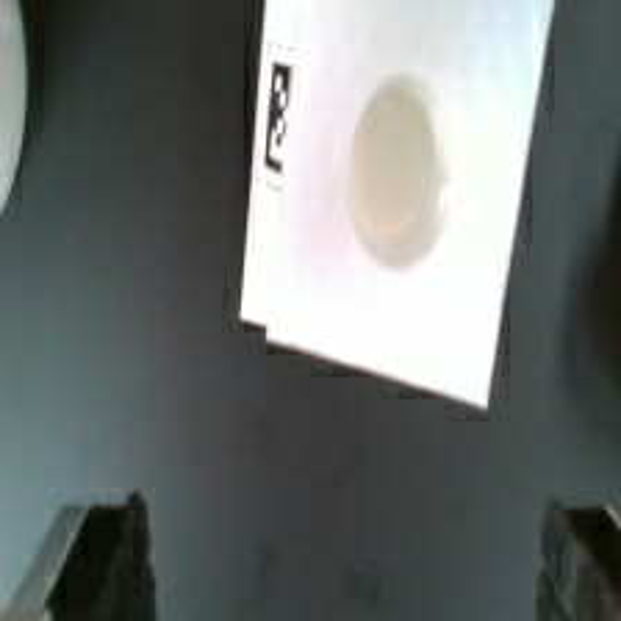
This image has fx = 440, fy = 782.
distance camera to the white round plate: 0.157 meters
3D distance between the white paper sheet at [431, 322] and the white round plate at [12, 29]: 0.157 meters
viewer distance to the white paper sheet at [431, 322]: 0.109 meters
